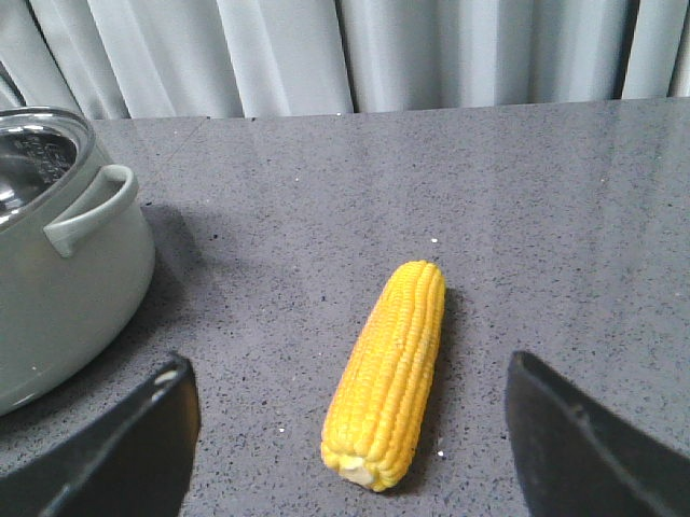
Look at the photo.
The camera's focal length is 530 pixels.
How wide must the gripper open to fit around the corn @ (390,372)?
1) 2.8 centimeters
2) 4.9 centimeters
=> 2
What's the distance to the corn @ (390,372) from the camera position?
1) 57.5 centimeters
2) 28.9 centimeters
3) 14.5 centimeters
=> 2
